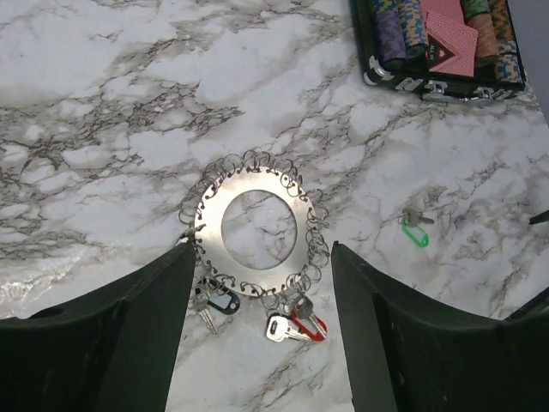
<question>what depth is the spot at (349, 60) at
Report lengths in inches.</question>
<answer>17.7 in.</answer>
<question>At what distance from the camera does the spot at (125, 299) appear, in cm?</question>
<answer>8.5 cm.</answer>
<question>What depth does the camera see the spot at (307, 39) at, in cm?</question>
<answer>43.0 cm.</answer>
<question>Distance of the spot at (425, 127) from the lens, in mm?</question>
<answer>483 mm.</answer>
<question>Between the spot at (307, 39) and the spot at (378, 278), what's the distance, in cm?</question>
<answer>40.6 cm.</answer>
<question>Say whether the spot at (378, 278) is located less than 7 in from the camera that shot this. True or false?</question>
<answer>True.</answer>
